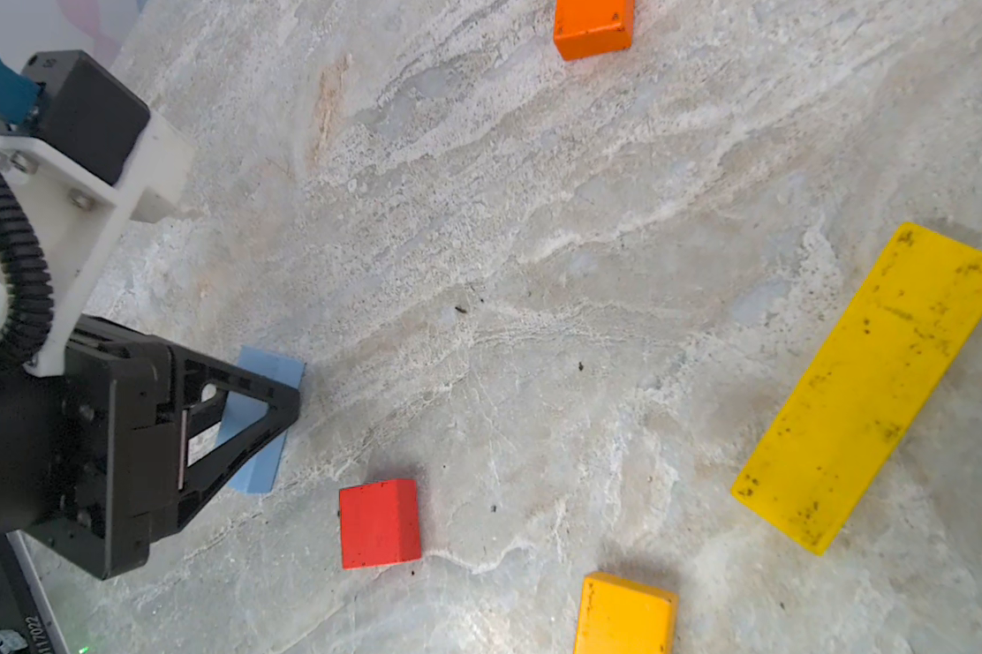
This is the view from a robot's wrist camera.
The Euclidean distance from the orange block at (x=584, y=33) to the light blue block at (x=253, y=478) measures 225 mm.
To fit around the small red block at (x=377, y=508), the fingers should spread 32 mm.
The distance from the camera to the light blue block at (x=253, y=478) is 270 mm.
From the lens, the small red block at (x=377, y=508) is about 233 mm away.
As the crow flies, the yellow block at (x=931, y=288) to the small red block at (x=377, y=508) is 198 mm.
